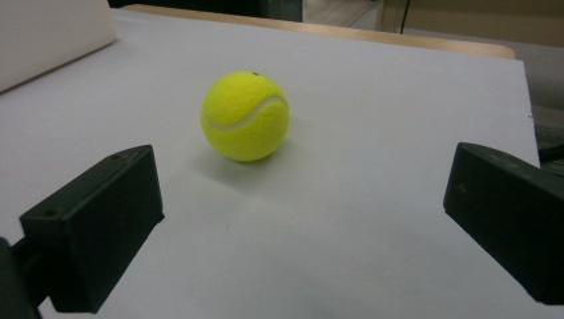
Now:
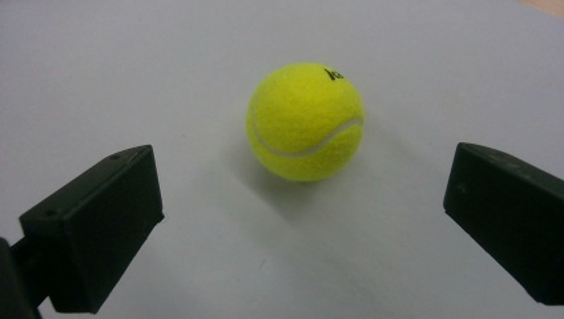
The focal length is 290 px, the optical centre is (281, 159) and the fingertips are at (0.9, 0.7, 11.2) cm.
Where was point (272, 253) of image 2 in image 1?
[234, 218]
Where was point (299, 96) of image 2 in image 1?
[233, 83]
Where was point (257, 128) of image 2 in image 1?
[207, 115]
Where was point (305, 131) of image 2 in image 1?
[241, 104]
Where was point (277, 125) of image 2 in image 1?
[220, 106]
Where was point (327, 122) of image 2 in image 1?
[255, 96]
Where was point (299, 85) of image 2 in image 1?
[232, 78]
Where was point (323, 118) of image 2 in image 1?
[252, 94]
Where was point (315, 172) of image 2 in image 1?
[256, 138]
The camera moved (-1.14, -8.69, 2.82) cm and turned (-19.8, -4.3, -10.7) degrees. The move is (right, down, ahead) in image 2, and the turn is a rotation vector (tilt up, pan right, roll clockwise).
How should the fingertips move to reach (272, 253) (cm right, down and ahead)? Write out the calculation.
Same point in image 1: (234, 218)
Lens distortion: small
Without the rotation = (234, 218) rotated by (19.8, 4.3, 10.7) degrees = (256, 110)
Shift in y = 110 - 253 = -143 px
Pixels from centre = 110 - 159 = -49 px
Depth = (focal length × move down - pixels from centre × move ahead) / shift = (290 × (-8.69) - (-49) × 2.82) / (-143) = (-2520.1 - (-138.18)) / (-143) = -2381.92 / (-143) = 16.7 cm
Right of the camera = (x - centre x) × depth / focal length = (272 - 281) × 16.7 / 290 = -0.5 cm
Down from the camera = (y - centre y) × depth / focal length = (253 - 159) × 16.7 / 290 = 5.4 cm
Offset = (right, down, depth) - fingertips = (-0.5, 5.4, 16.7) - (0.9, 0.7, 11.2) = (-1.4, 4.7, 5.5) cm
Between the fingers? no
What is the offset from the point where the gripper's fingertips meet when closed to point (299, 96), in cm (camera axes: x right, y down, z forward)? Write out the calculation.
Same point in image 1: (233, 83)
Lens distortion: small
Without the rotation = (233, 83) rotated by (19.8, 4.3, 10.7) degrees = (277, -46)
Shift in y = -46 - 96 = -142 px
Pixels from centre = -46 - 159 = -205 px
Depth = (focal length × move down - pixels from centre × move ahead) / shift = (290 × (-8.69) - (-205) × 2.82) / (-142) = (-2520.1 - (-578.1)) / (-142) = -1942 / (-142) = 13.7 cm
Right of the camera = (x - centre x) × depth / focal length = (299 - 281) × 13.7 / 290 = 0.9 cm
Down from the camera = (y - centre y) × depth / focal length = (96 - 159) × 13.7 / 290 = -3.0 cm
Offset = (right, down, depth) - fingertips = (0.9, -3.0, 13.7) - (0.9, 0.7, 11.2) = (0.0, -3.7, 2.5) cm
Between the fingers? no
